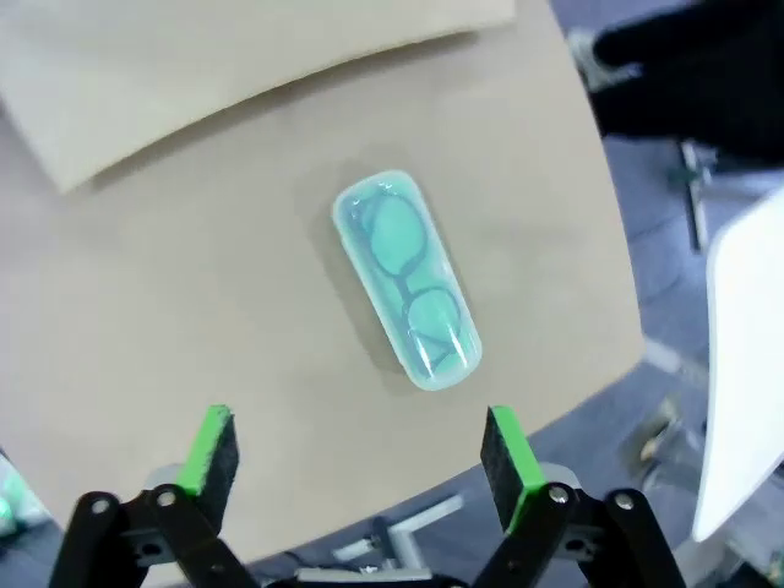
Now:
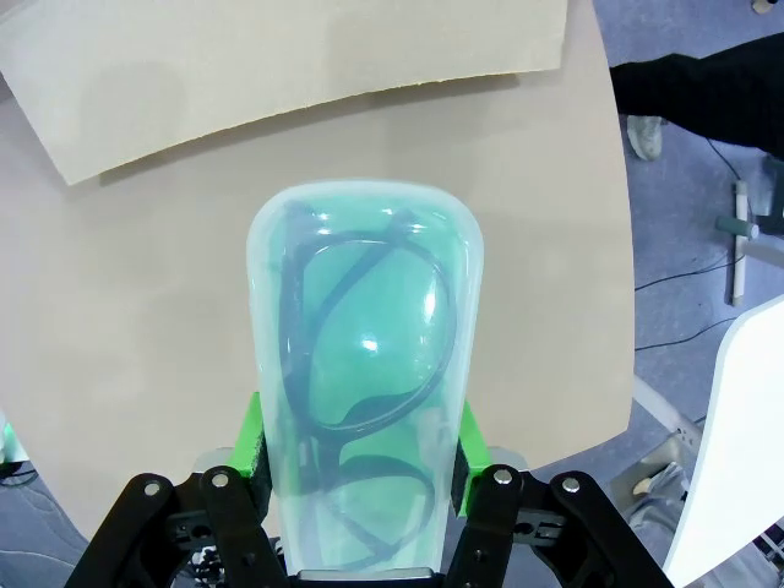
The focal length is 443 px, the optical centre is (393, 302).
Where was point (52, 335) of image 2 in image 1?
[54, 362]
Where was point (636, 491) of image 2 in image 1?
[643, 454]
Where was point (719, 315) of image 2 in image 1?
[689, 264]
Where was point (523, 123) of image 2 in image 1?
[491, 75]
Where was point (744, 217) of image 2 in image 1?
[692, 163]
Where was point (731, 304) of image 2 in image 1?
[698, 252]
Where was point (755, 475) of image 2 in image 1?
[765, 390]
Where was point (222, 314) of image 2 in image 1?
[235, 301]
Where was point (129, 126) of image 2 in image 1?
[124, 118]
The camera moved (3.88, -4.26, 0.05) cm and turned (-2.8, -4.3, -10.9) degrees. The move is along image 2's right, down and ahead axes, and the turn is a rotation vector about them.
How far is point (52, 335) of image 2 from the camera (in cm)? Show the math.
Same point in image 1: (54, 362)
Lens distortion: too large to triangulate
Estimated depth ≈ 28.9 cm
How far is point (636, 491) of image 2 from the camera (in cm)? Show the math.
Same point in image 1: (643, 454)
Lens distortion: too large to triangulate
Estimated depth ≈ 170.2 cm
